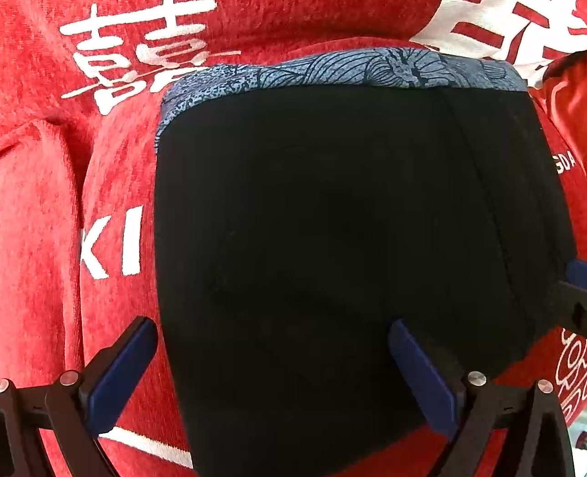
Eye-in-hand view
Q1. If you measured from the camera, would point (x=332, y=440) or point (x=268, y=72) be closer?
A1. point (x=332, y=440)

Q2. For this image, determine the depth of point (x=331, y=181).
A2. 10.8 cm

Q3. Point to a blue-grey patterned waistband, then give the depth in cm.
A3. (x=360, y=70), 12.1 cm

